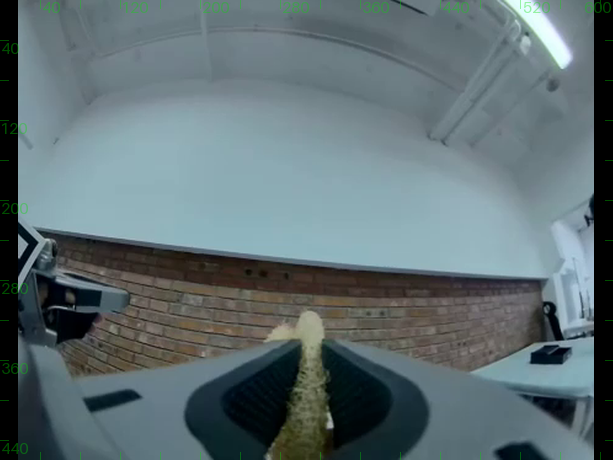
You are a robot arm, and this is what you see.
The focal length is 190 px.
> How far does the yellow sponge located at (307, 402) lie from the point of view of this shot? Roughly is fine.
approximately 80 millimetres
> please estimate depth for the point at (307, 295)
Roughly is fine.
approximately 891 millimetres
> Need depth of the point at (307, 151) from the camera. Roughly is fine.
approximately 1121 millimetres
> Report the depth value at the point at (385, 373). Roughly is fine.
approximately 58 millimetres
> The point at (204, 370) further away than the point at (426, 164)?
nope
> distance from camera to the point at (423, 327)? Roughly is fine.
approximately 893 millimetres
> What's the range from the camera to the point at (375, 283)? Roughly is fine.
approximately 971 millimetres
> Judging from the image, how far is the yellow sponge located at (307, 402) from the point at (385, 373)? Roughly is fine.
approximately 56 millimetres
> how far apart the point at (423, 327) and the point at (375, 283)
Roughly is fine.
approximately 417 millimetres
